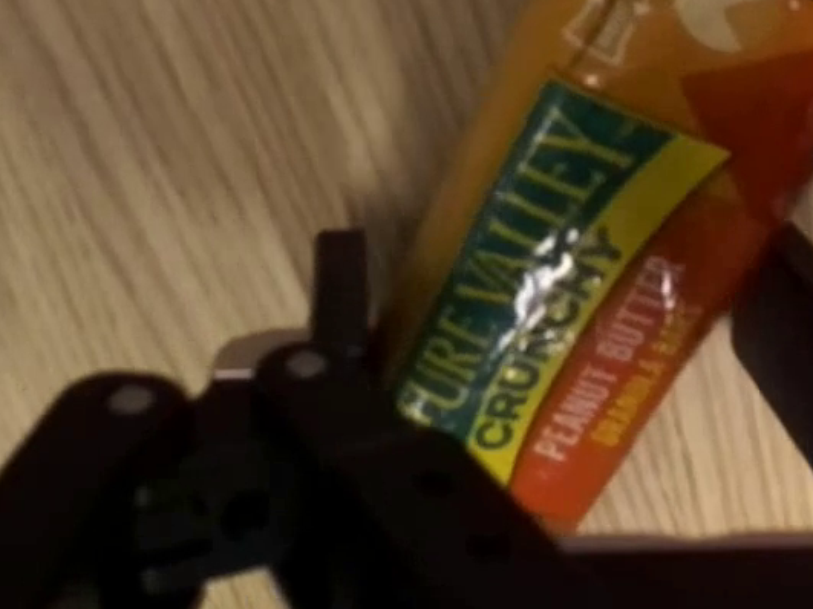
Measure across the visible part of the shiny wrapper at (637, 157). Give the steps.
Actual size ≈ 4.2 cm
Opposite edges: (499, 63), (767, 246)
Size in pixels = sqrt((767 - 499)^2 + (246 - 63)^2) = 325 px
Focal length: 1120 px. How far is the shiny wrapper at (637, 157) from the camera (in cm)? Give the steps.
Distance from the camera = focal length * actual size / size in pixels = 1120 * 4.2 / 325 = 14.5 cm
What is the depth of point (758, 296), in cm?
15.6
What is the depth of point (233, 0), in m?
0.157
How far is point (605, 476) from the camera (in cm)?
15.6
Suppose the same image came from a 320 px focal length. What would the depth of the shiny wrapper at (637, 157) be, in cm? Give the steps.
Distance from the camera = focal length * actual size / size in pixels = 320 * 4.2 / 325 = 4.1 cm
